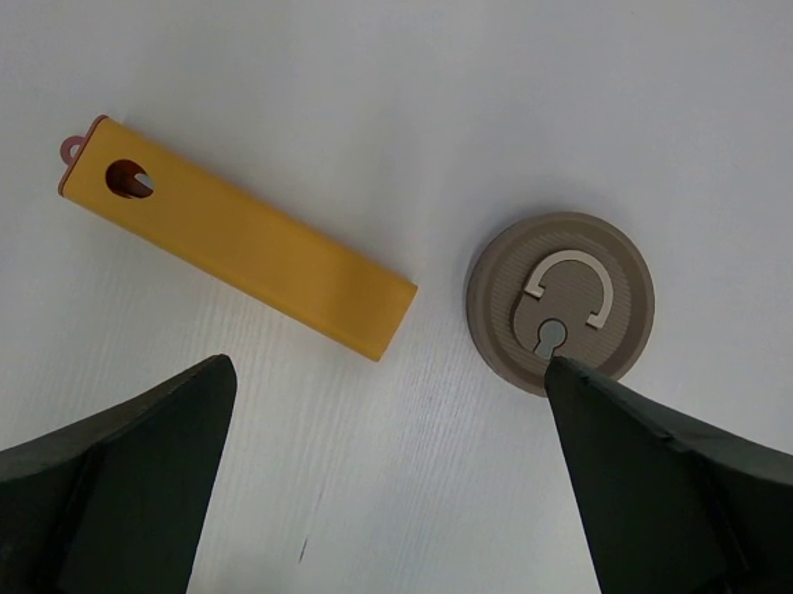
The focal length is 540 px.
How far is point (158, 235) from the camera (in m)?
0.293
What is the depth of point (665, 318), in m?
0.352
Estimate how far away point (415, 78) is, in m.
0.330
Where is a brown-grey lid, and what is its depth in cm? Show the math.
Pixel: (560, 285)
Endpoints: (469, 324), (651, 279)
Size in pixels = sqrt((651 - 469)**2 + (324 - 279)**2) = 187 px
Actual size ~ 11.9 cm
Distance from the camera = focal length * actual size / size in pixels = 540 * 11.9 / 187 = 34.4 cm
